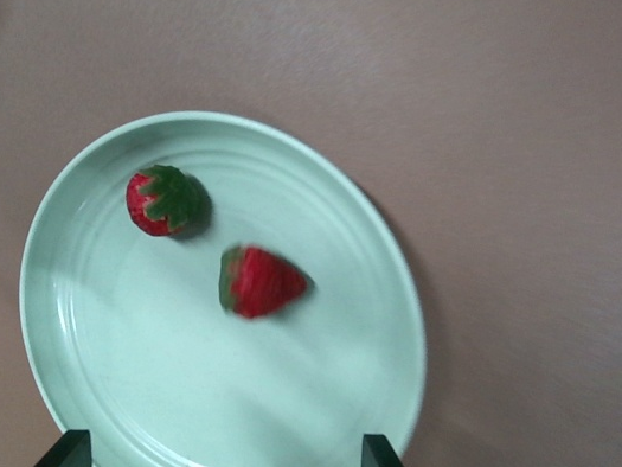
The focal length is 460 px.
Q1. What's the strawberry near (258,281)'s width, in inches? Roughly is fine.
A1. About 1 in

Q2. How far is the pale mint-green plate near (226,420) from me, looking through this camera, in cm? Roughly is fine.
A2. About 23 cm

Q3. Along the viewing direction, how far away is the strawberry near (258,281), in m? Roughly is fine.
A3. About 0.19 m

